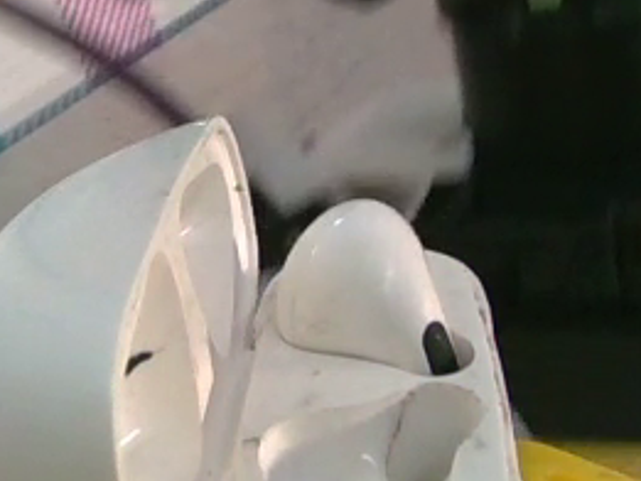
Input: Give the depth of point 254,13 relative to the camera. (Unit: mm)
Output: 787 millimeters.
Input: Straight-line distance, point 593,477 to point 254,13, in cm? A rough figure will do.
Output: 74 centimeters.
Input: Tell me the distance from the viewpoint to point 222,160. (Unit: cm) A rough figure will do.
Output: 9 centimeters.
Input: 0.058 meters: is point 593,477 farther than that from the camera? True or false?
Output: True.
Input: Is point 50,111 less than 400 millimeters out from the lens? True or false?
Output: False.
